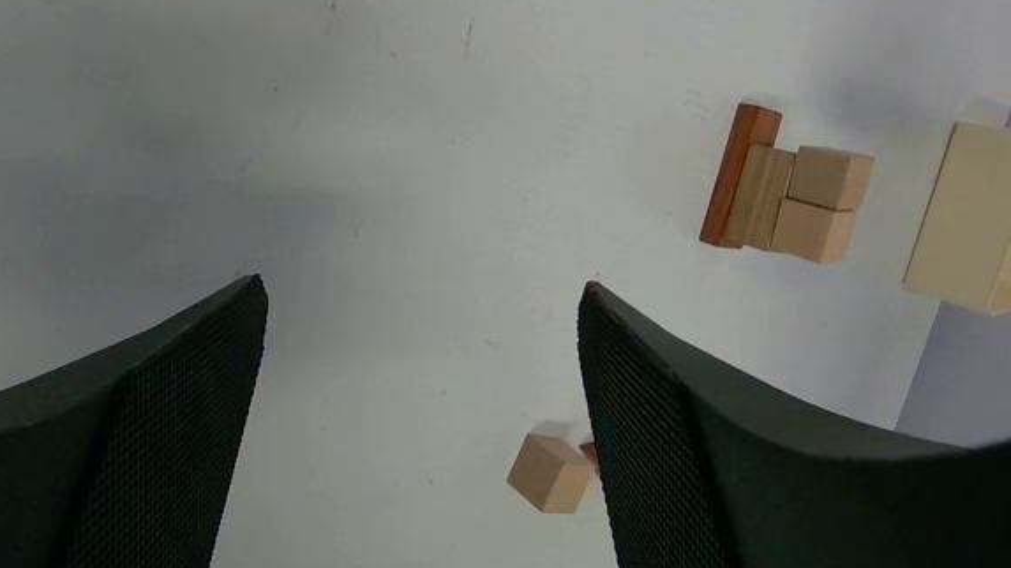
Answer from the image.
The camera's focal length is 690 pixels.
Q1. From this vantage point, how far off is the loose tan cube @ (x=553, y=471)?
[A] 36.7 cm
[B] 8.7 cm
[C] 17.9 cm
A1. A

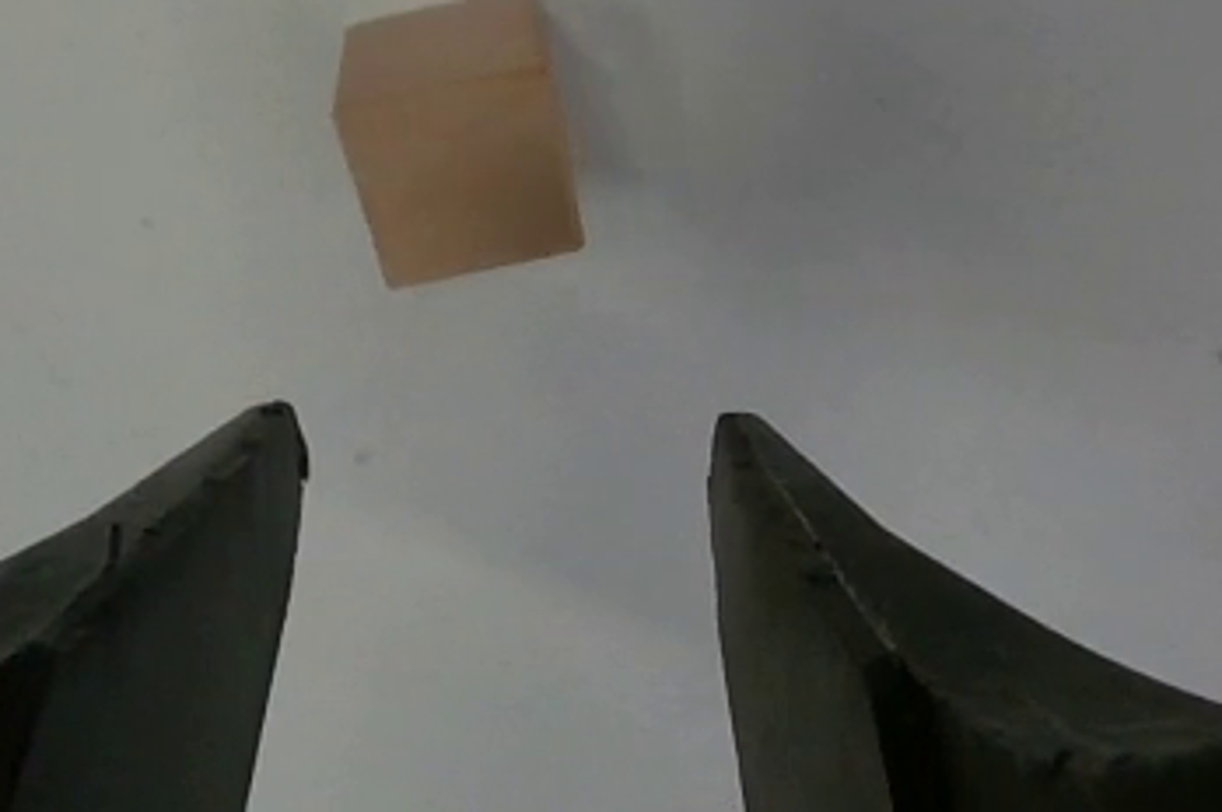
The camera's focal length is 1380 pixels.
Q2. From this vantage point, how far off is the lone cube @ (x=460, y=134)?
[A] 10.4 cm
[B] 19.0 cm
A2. B

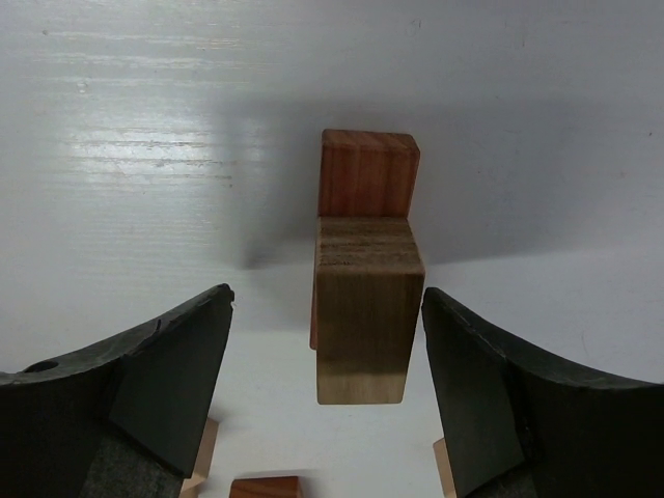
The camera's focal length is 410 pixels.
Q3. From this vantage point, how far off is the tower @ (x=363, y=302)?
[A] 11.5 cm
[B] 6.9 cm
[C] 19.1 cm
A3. A

